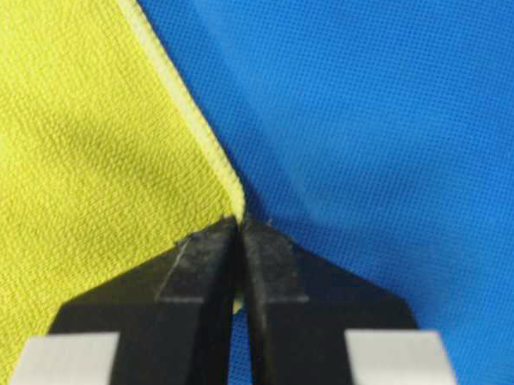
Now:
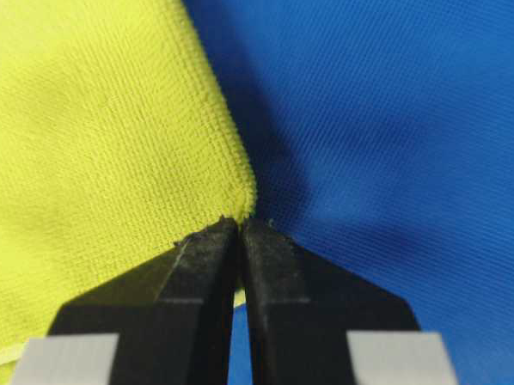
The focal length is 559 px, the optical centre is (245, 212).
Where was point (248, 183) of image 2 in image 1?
moved
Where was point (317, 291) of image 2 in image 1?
on the gripper
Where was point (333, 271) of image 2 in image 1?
on the gripper
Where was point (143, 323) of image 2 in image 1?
on the gripper
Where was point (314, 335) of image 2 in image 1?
on the gripper
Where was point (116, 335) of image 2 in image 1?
on the gripper
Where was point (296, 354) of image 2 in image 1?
on the gripper
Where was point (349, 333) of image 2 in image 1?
on the gripper
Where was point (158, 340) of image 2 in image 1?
on the gripper
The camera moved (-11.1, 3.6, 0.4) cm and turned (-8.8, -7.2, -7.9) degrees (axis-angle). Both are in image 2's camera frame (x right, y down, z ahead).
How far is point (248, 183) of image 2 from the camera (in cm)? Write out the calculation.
In image 1: it moved, so can't triangulate
Depth ~ 15.2 cm
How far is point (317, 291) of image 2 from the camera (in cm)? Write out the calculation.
In image 1: it moves with the camera, so can't triangulate
Depth ~ 9.4 cm
